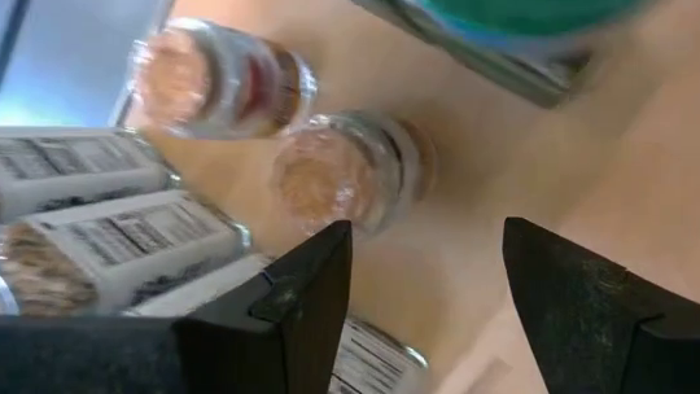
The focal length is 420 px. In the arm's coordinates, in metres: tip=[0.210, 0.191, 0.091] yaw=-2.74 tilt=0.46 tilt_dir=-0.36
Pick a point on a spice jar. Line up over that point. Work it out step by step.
Spice jar: pixel (354, 160)
Going straight down, the gripper lands at: (460, 209)
Error right in the picture ≈ -0.022 m
Error up in the picture ≈ 0.020 m
Picture right, in the arm's axes = (cos(yaw), sin(yaw)) = (cos(-2.74), sin(-2.74)) = (-0.920, -0.391)
Picture up, in the arm's axes = (-sin(yaw), cos(yaw)) = (0.391, -0.920)
Move = error right × picture right + error up × picture up = -0.022 × (-0.920, -0.391) + 0.020 × (0.391, -0.920) = (0.028, -0.010) m
Goal = tip + move = (0.210, 0.191) + (0.028, -0.010) = (0.238, 0.181) m
Length of the move = √(0.028² + (-0.010)²) = 0.030 m
Lined up before the move (within 0.02 m)? 0.030 ≥ 0.02, so no
